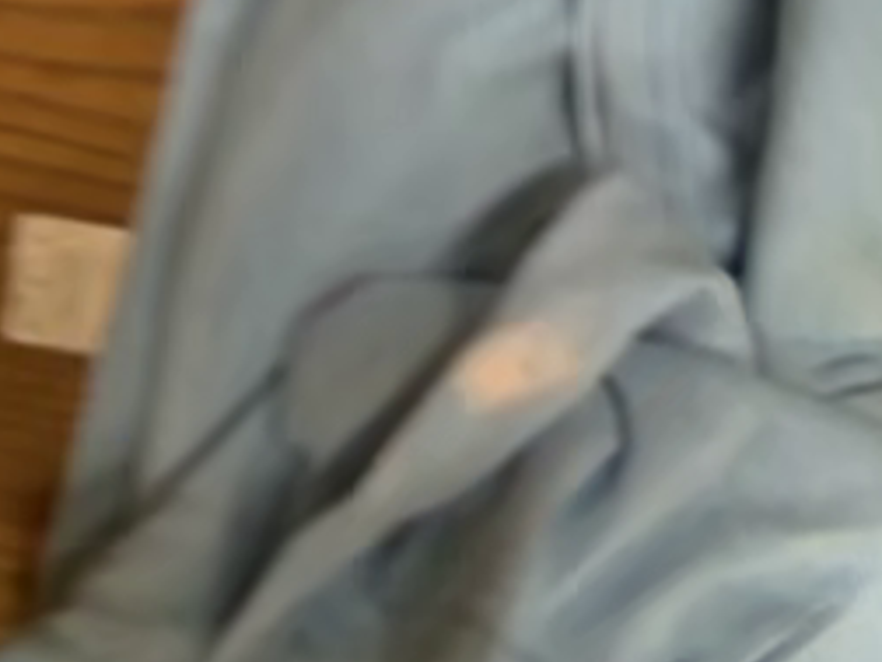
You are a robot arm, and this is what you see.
Could a parallel gripper set to 10 mm close around the small white tag at pixel x=61, y=267? Write 1 for yes and 0 for no.
Answer:
0
What distance separates the small white tag at pixel x=61, y=267 from the camera? Use millimetres. No need to be exact.
Answer:
234
